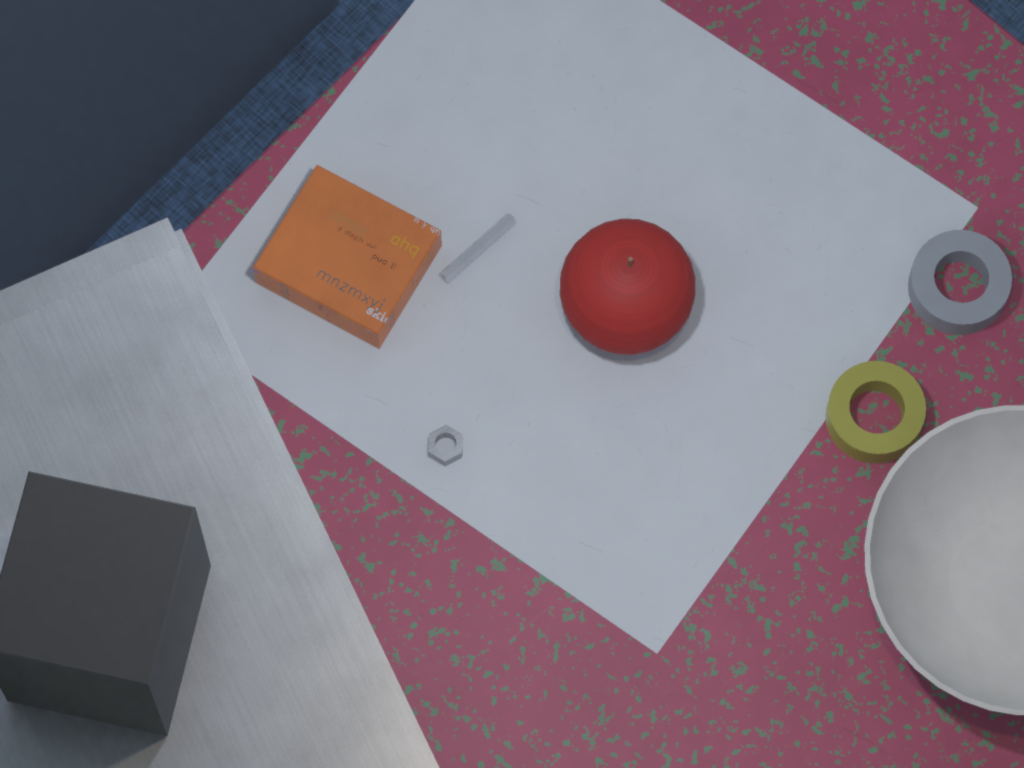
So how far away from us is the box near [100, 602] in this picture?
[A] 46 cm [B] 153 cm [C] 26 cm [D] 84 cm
B
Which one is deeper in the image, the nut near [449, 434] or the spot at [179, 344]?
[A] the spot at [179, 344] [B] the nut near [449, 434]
B
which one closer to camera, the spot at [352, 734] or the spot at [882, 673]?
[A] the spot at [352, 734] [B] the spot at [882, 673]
A
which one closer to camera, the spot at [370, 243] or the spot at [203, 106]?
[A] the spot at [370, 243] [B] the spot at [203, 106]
A
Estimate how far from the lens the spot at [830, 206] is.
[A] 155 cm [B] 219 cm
B
